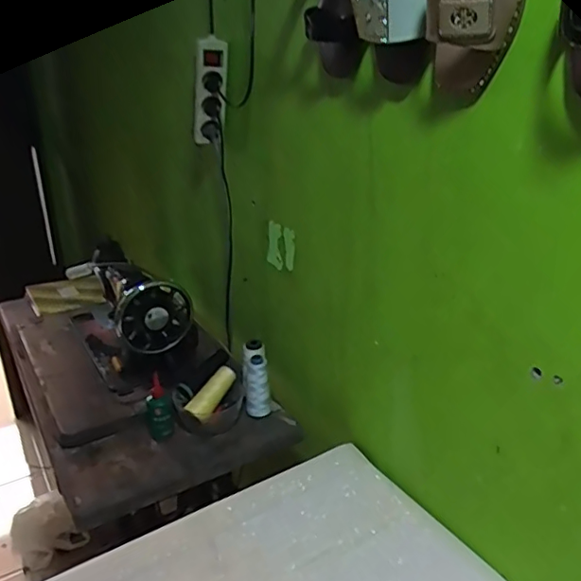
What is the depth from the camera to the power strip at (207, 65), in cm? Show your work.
Edge pixels: (212, 35), (209, 144)
Actual span across the line of sight ≈ 19.3 cm
Span in the image = √((212 - 209)² + (144 - 35)²) = 109 px
Focal length ≈ 560 px
Distance = focal length · actual span / span in the image = 560 · 19.3 / 109 = 99.2 cm
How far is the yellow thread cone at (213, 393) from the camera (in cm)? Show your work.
Edge pixels: (233, 370), (193, 416)
Actual span across the line of sight ≈ 10.7 cm
Span in the image = √((233 - 193)² + (416 - 370)²) = 61 px
Distance = focal length · actual span / span in the image = 560 · 10.7 / 61 = 98.2 cm
